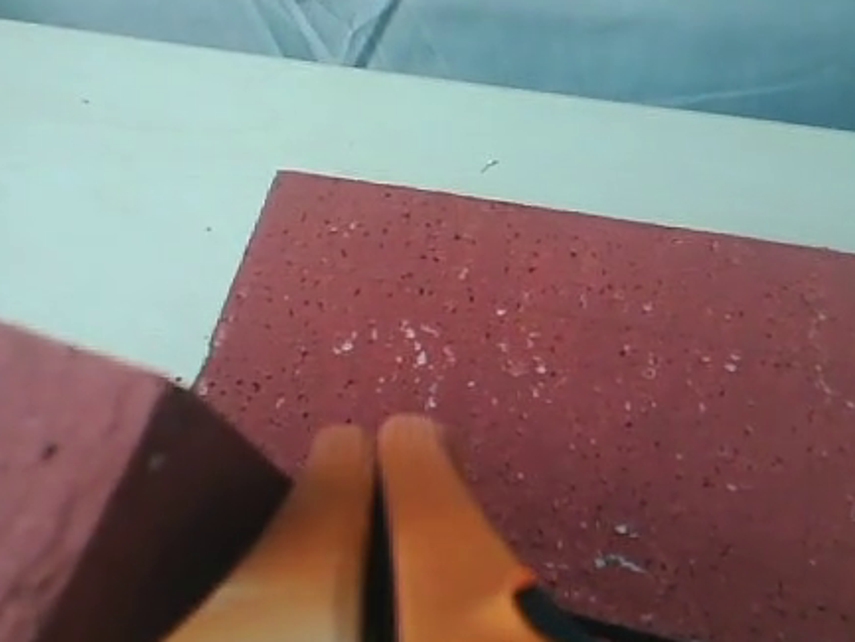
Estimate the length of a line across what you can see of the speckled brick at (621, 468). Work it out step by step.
True span: about 11.3 cm
Endpoints: (600, 614), (658, 227)
Apparent span = sqrt((658 - 600)^2 + (614 - 227)^2) = 391 px
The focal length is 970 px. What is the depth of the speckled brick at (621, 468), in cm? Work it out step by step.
Distance = focal length * true span / apparent span = 970 * 11.3 / 391 = 28.0 cm
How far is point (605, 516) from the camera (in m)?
0.257
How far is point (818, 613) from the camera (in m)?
0.236
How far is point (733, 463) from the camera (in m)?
0.258
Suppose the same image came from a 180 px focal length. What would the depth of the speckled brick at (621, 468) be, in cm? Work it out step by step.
Distance = focal length * true span / apparent span = 180 * 11.3 / 391 = 5.2 cm
